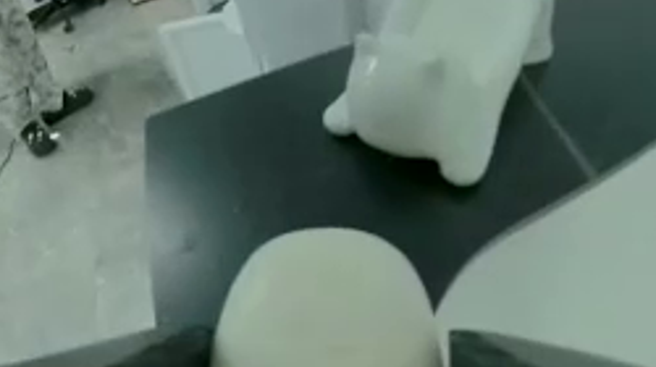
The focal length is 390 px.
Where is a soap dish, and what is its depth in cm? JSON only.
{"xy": [447, 79], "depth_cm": 17.2}
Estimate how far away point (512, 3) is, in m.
0.20
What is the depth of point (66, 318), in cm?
100.8
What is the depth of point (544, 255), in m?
0.16
